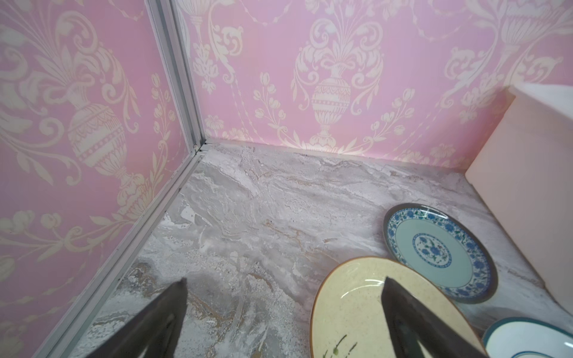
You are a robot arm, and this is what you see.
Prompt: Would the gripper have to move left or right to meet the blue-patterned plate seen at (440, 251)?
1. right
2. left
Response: 1

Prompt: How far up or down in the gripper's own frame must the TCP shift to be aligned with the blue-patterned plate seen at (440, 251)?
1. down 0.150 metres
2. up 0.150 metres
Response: 1

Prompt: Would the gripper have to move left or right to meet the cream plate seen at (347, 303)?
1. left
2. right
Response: 2

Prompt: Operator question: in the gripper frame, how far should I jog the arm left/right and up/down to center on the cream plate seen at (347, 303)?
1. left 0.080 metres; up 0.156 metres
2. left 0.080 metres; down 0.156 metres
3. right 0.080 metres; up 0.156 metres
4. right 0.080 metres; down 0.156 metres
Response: 4

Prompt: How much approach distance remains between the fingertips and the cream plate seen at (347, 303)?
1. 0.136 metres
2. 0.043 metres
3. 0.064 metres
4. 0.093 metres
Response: 4

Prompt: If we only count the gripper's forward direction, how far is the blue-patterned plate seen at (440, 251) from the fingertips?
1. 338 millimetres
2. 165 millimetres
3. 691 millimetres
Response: 2

